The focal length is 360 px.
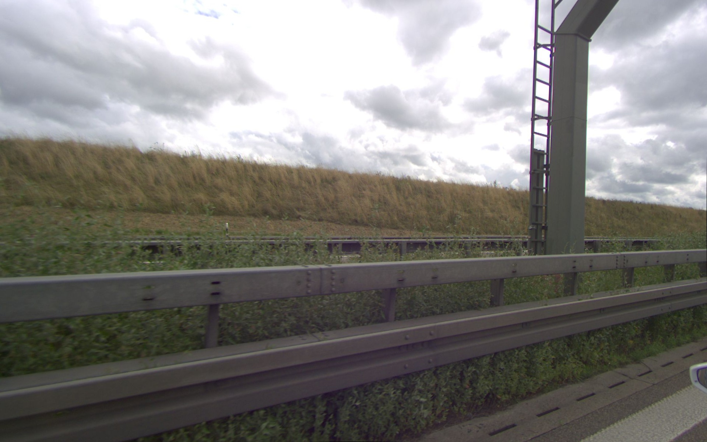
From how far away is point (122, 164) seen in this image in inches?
875

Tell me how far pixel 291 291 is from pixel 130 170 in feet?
77.3

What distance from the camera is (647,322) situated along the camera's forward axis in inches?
199

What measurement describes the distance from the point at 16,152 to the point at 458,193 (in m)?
34.0

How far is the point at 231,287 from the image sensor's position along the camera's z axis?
6.92 ft

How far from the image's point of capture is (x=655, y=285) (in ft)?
14.9

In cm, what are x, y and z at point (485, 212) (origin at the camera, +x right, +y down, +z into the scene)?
(1267, -108, 3551)

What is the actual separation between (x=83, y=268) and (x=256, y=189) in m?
23.8

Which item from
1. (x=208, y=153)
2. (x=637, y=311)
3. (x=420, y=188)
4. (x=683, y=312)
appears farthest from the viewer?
(x=420, y=188)

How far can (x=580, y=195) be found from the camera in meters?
5.55

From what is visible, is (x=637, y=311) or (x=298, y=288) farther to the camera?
(x=637, y=311)

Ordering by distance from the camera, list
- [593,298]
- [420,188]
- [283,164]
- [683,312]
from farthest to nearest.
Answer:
[420,188], [283,164], [683,312], [593,298]

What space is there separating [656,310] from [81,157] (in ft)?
86.8

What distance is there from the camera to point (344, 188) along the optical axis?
29.3m

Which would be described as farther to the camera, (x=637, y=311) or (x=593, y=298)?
(x=637, y=311)

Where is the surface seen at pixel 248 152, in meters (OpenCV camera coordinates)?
(-8.43, -5.33, 28.36)

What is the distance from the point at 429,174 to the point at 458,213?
7.78 m

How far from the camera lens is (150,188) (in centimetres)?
2131

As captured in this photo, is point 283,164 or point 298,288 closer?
point 298,288

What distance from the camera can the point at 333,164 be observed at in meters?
32.8

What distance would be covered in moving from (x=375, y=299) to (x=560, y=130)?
4.33 metres

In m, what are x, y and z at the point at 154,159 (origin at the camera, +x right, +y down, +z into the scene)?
(-13.25, -4.05, 23.85)

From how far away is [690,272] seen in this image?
236 inches
